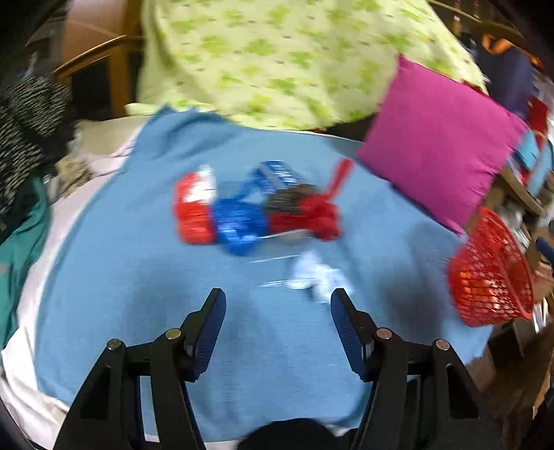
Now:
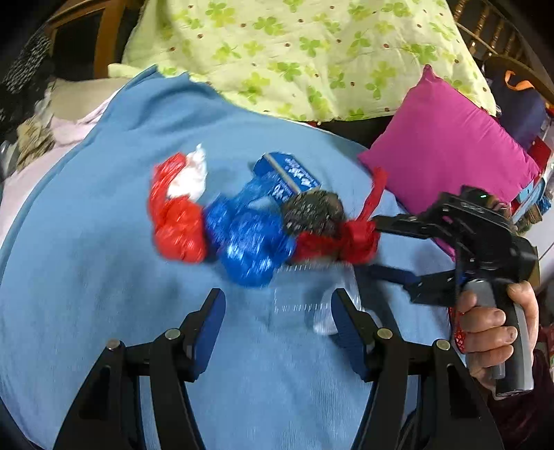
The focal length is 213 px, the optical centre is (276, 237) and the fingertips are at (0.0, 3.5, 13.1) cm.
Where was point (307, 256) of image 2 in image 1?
[285, 230]
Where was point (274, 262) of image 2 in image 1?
[257, 236]
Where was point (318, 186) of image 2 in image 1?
[302, 182]
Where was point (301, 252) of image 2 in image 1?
[279, 228]
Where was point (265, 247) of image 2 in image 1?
[249, 226]
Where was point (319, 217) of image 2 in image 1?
[294, 202]
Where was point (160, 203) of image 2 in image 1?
[180, 207]
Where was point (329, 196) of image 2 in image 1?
[303, 187]
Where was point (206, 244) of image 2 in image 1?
[214, 231]
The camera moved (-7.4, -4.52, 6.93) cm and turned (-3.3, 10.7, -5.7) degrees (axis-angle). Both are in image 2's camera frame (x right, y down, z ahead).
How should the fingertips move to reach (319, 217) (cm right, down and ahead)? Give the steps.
Match in image 1: (294, 202)
Lens distortion: small
With the camera's turn undone = (294, 202) rotated by (3.3, -10.7, 5.7) degrees = (258, 189)
Parallax in x = 258 - 319 = -61 px
Pixels from centre = 258 - 276 = -18 px
Depth = (focal length · move right - pixels from centre · move ahead) / parallax = (213 · (-7.4) - (-18) · 6.93) / (-61) = (-1576.2 - (-124.74)) / (-61) = -1451.46 / (-61) = 23.8 cm
Right of the camera = (x - centre x) · depth / focal length = (319 - 276) · 23.8 / 213 = 4.8 cm
Down from the camera = (y - centre y) · depth / focal length = (217 - 237) · 23.8 / 213 = -2.2 cm
Offset = (right, down, depth) - fingertips = (4.8, -2.2, 23.8) - (0.0, 3.5, 13.1) = (4.8, -5.7, 10.7) cm
Between the fingers? no
